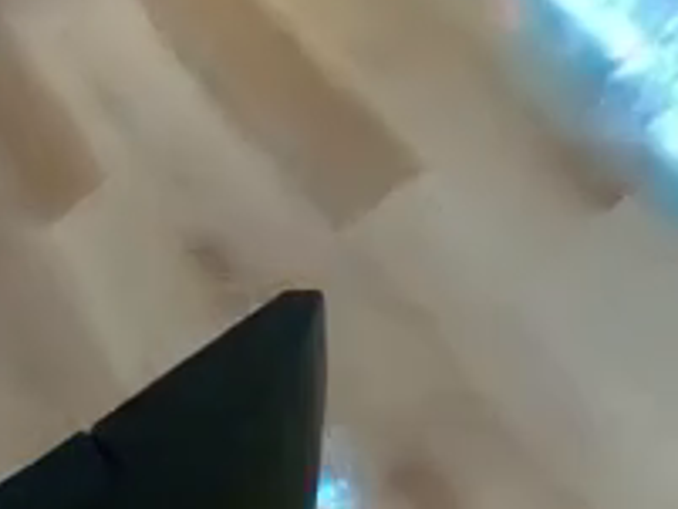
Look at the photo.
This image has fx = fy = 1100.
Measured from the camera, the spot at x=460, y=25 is 16.7 inches away.
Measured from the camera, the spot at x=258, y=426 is 3.2 inches away.
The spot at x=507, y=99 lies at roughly 15.7 inches from the camera.
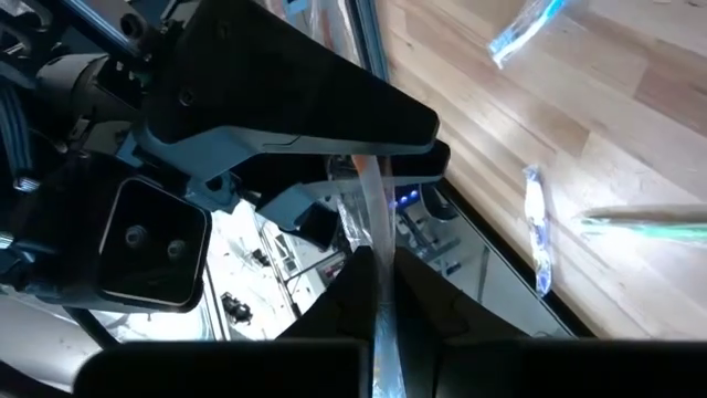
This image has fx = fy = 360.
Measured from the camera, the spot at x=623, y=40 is 8.8 inches away.
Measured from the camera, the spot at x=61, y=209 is 4.7 inches away.
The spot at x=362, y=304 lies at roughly 2.7 inches from the camera.
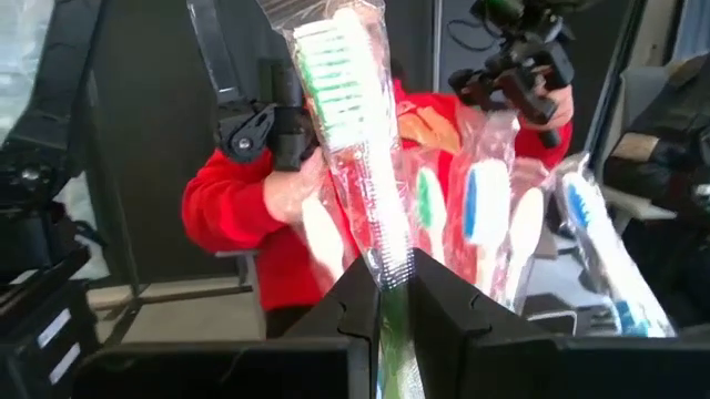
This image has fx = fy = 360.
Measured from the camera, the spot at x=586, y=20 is 85.6 inches away.
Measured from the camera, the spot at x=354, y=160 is 3.5 inches away.
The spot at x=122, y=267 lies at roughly 71.1 inches from the camera.
